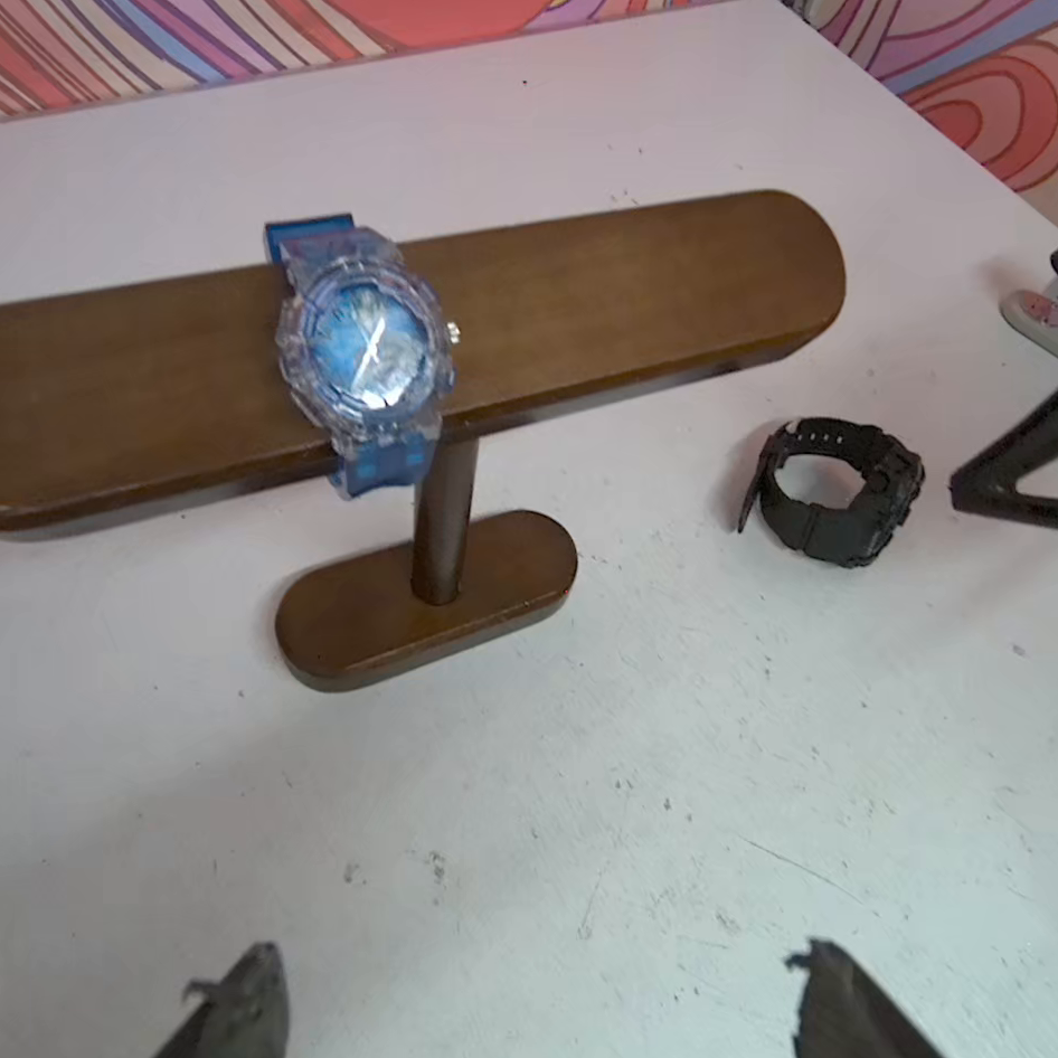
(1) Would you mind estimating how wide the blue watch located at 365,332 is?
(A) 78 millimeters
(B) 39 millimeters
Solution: B
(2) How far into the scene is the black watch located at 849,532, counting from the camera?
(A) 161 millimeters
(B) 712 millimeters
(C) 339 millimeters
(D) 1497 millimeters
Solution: C
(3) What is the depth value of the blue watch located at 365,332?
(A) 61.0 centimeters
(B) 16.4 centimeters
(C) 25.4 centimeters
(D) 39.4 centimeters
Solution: B
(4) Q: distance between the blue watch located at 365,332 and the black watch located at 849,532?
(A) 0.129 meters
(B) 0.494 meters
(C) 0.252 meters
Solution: C
